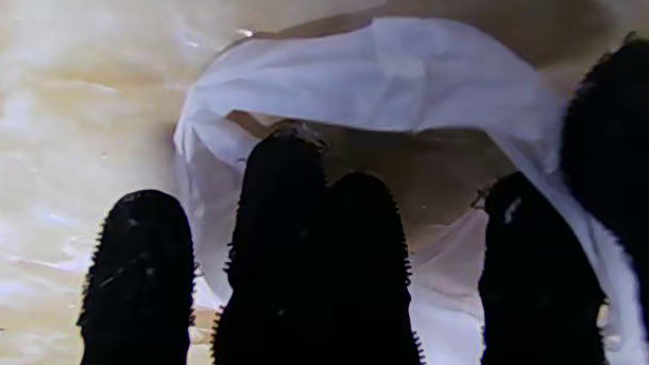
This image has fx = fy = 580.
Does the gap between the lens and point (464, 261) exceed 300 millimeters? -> no
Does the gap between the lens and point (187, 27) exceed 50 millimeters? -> yes
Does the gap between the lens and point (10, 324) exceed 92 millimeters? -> yes
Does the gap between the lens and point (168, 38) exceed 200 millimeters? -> no
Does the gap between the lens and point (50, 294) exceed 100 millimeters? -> yes
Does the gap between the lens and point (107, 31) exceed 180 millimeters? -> no
